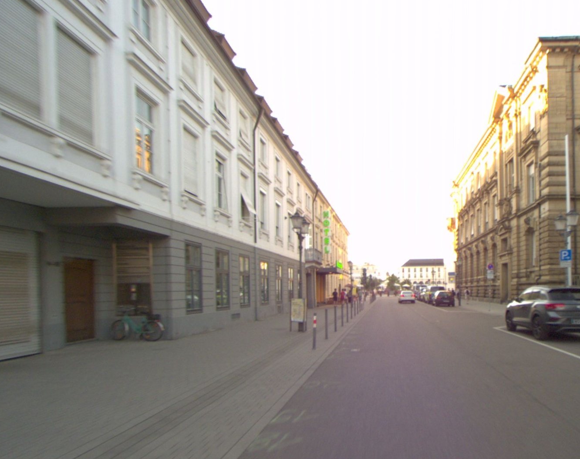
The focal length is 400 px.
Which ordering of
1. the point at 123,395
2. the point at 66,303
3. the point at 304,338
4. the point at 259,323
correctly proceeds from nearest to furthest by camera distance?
the point at 123,395 → the point at 66,303 → the point at 304,338 → the point at 259,323

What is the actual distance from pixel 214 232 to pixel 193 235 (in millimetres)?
1793

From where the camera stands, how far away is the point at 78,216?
11594 millimetres

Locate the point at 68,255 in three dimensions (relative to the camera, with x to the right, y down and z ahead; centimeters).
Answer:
(-585, 87, 1269)

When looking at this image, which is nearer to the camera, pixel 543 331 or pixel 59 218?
pixel 543 331

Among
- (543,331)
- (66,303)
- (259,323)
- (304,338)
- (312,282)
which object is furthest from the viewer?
(312,282)

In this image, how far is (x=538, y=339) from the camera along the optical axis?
942cm

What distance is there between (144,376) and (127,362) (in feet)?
6.42

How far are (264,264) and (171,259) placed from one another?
31.6ft

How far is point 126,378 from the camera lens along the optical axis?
834cm

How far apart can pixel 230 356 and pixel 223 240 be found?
7.75 meters

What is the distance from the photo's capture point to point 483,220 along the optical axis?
41.3 meters

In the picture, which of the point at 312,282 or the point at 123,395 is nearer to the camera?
the point at 123,395

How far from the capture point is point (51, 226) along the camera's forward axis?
1174 cm

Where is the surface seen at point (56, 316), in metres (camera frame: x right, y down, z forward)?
(-5.86, 2.38, 11.80)

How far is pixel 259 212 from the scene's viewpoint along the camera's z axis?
22.7 m

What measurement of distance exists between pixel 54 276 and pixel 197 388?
6.55 meters

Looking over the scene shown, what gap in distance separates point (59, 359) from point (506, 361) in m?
10.7

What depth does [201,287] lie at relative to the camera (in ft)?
50.7

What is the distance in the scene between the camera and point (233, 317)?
59.2ft

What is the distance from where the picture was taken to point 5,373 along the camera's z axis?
936 centimetres

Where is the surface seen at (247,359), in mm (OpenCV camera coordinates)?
(-983, 3224, 9930)
